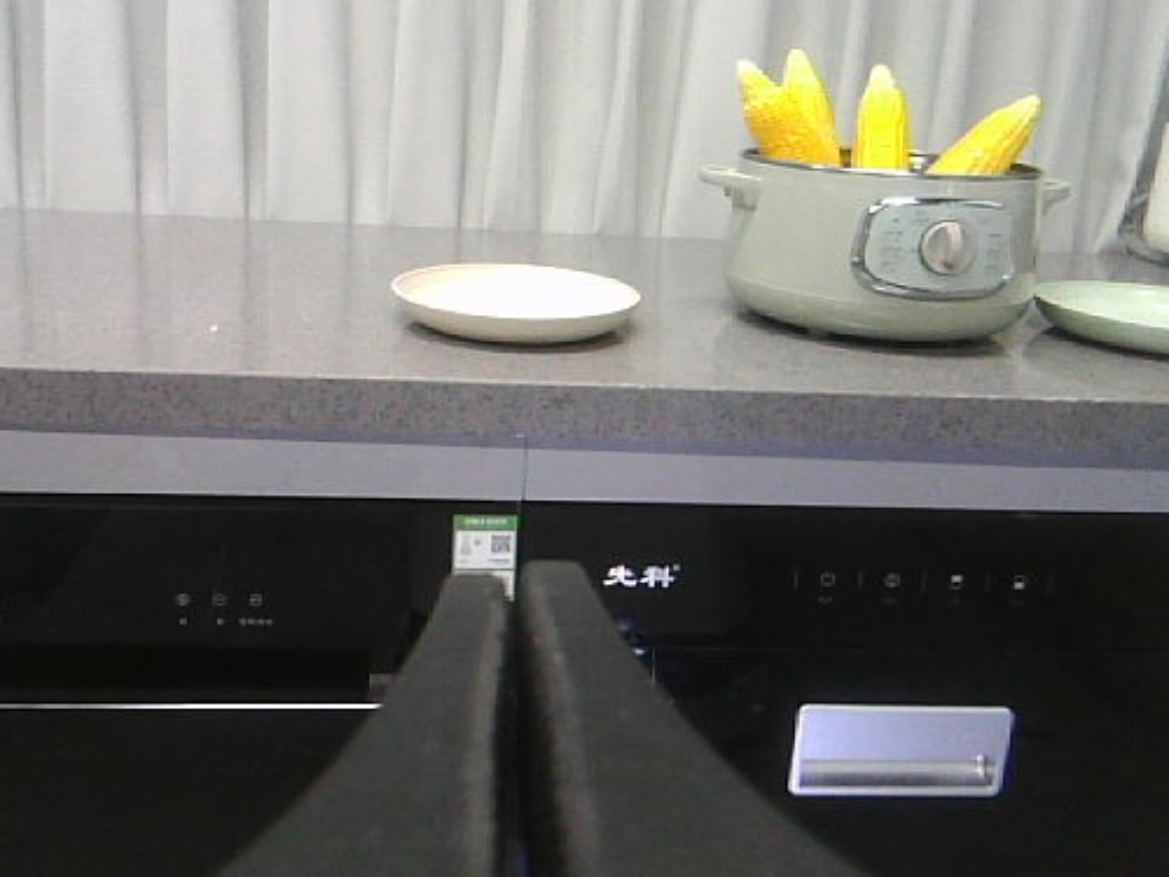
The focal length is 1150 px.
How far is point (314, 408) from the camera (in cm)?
75.5
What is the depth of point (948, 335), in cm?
88.1
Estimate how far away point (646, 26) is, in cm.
131.4
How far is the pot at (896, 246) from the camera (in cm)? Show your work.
Real size: about 22.7 cm
Opposite edges: (731, 242), (1034, 251)
Size in the image = sqrt((1034 - 731)^2 + (251 - 242)^2) = 303 px
Depth = focal length * real size / size in the image = 1150 * 22.7 / 303 = 86.2 cm
